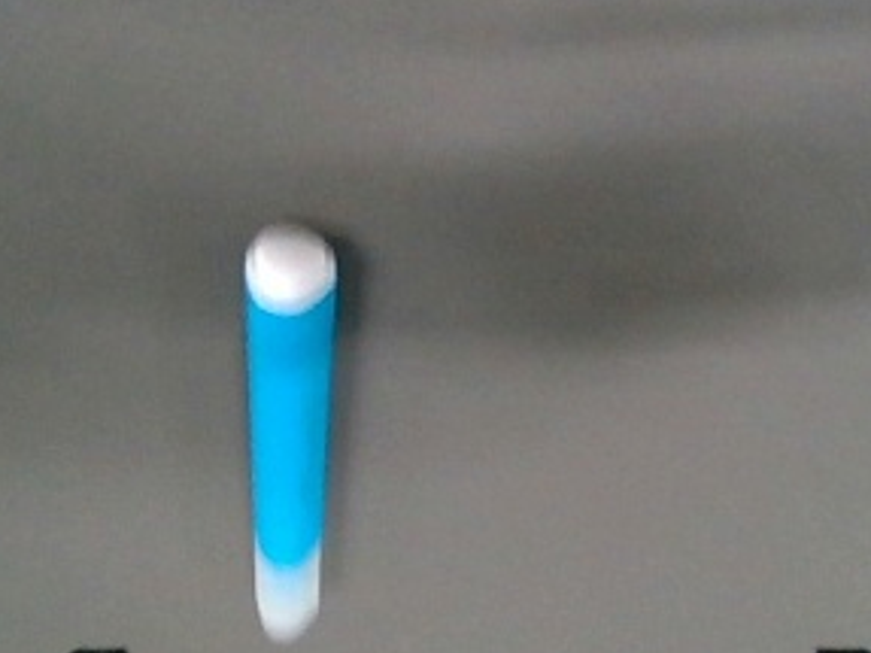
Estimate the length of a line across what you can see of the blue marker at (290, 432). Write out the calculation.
Actual size ~ 1.6 cm
Opposite edges: (250, 432), (329, 432)
Size in pixels = 329 - 250 = 79 px
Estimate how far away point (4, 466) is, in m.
0.26
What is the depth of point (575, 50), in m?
0.17
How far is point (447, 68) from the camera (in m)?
0.17
